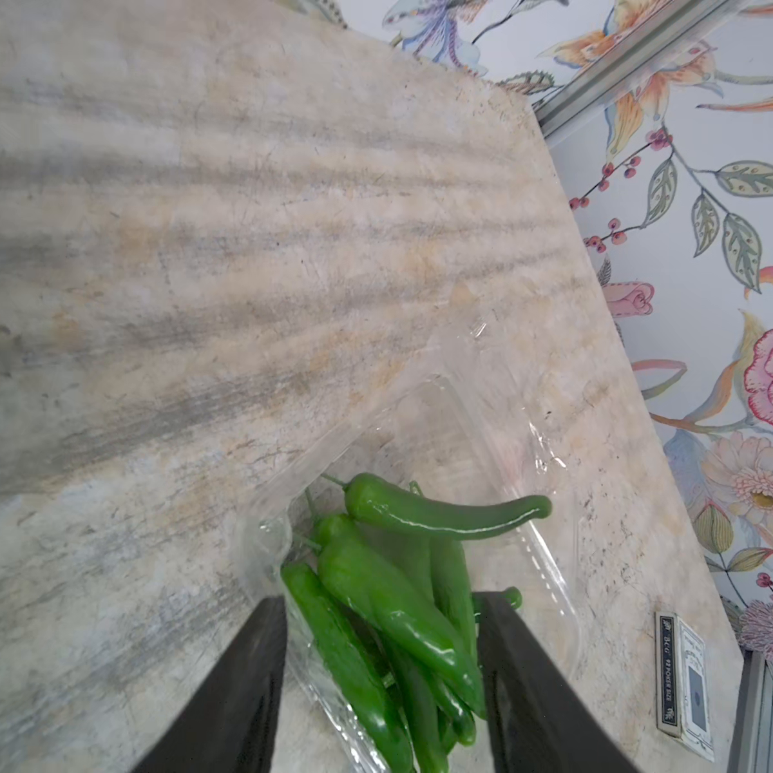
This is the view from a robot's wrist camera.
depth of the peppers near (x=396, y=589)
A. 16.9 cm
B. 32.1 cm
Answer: A.
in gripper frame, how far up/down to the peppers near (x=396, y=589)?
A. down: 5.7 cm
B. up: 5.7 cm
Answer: A.
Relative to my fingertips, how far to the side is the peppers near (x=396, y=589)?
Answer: right: 0.4 cm
